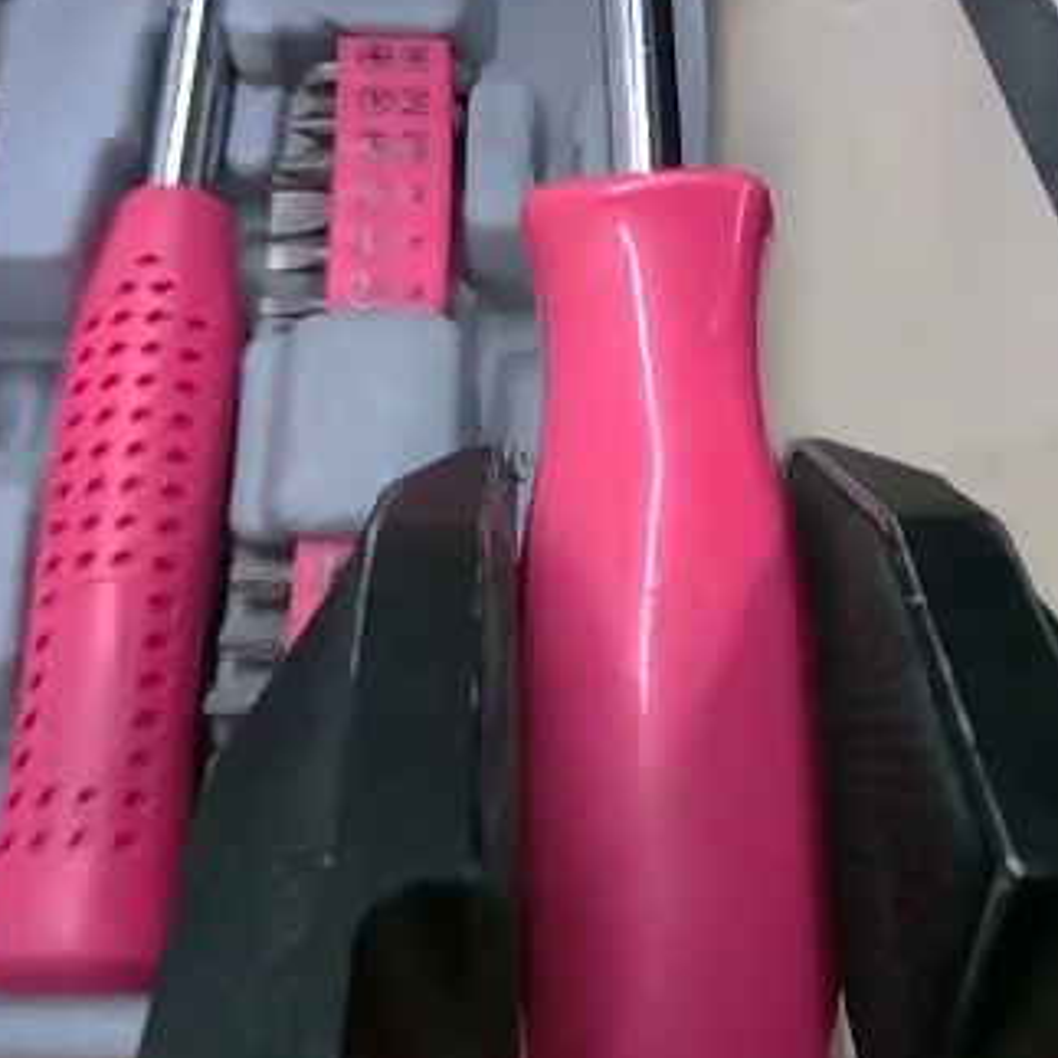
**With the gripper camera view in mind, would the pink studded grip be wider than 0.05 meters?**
no

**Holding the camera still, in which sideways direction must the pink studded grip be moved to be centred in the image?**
right

